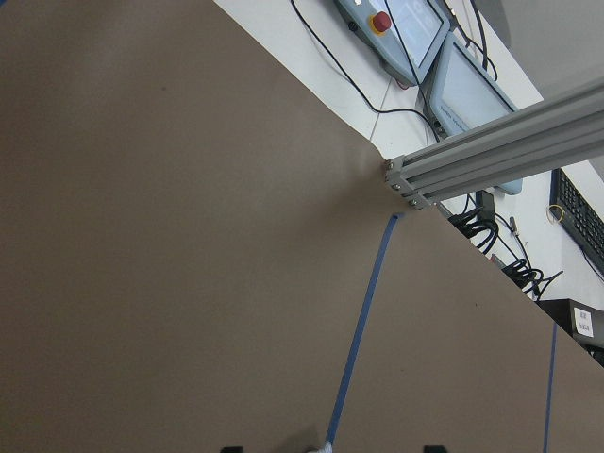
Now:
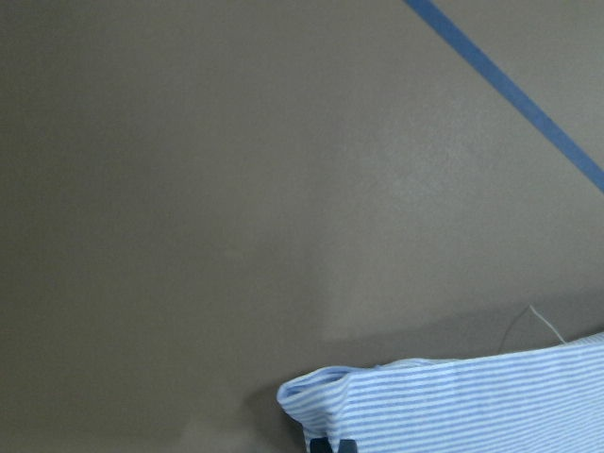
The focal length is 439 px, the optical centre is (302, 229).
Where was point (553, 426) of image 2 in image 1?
out of view
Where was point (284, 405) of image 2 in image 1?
out of view
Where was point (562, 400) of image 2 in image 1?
out of view
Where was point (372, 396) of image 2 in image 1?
out of view
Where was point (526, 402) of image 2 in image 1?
out of view
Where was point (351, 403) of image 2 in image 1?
out of view
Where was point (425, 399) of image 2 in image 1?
out of view
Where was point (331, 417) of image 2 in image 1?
out of view
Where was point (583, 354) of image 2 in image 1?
out of view
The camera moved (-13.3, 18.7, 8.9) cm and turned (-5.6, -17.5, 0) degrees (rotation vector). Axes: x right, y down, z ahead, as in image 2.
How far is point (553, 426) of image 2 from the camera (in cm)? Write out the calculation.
In image 1: out of view, so can't triangulate
Depth by eye: about 21.3 cm
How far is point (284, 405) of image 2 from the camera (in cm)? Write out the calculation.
In image 1: out of view, so can't triangulate
Depth by eye: about 16.5 cm
